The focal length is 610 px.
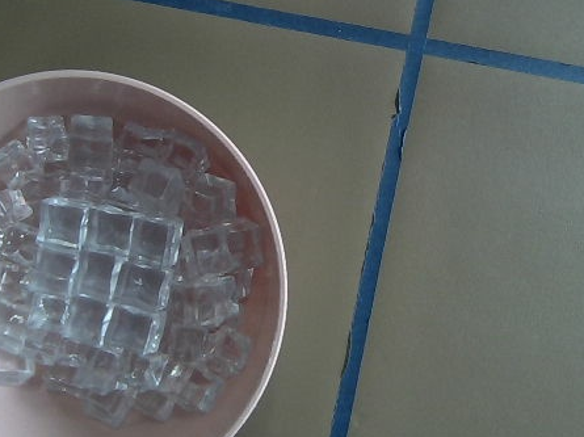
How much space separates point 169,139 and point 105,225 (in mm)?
56

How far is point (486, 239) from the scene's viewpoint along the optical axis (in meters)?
0.364

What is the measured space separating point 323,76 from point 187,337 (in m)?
0.172

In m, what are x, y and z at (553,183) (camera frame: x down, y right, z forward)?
(-0.021, 0.156, 0.360)

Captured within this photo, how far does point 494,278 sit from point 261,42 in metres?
0.201

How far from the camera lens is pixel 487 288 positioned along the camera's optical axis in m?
0.364

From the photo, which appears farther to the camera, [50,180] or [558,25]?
[558,25]

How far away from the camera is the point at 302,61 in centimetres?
36.7

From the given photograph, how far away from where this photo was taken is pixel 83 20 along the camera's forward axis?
1.228 ft

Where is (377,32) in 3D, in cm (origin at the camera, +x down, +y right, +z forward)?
(-11.4, 5.2, 36.3)

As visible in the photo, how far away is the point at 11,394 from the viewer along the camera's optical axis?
1.111ft

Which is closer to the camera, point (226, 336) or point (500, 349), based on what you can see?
point (226, 336)

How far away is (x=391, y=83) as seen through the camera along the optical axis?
0.364 meters

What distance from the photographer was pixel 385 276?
0.368m

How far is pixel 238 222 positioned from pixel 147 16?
14.9 centimetres

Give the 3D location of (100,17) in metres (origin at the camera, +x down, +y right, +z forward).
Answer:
(-0.125, -0.119, 0.374)

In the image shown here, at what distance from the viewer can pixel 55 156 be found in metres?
0.325

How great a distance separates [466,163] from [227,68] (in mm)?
156

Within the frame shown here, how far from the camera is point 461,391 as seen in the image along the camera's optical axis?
0.367 meters

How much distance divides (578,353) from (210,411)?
0.713 ft

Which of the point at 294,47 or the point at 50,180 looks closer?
the point at 50,180
